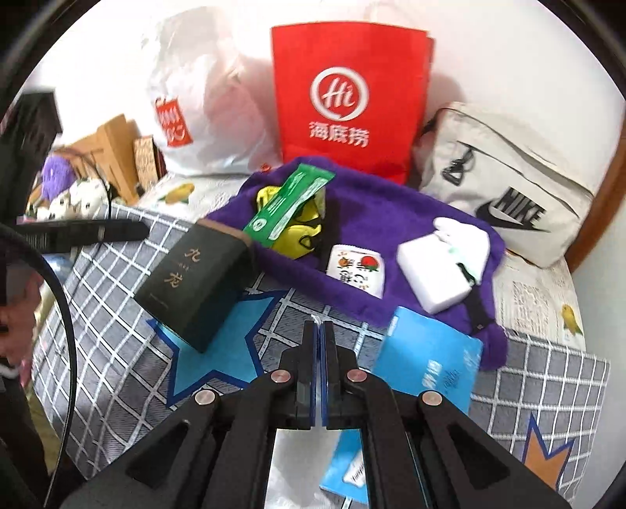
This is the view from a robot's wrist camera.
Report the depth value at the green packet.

27.6 cm.

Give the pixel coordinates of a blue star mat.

<223, 352>

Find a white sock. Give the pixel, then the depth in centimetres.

Not in the image.

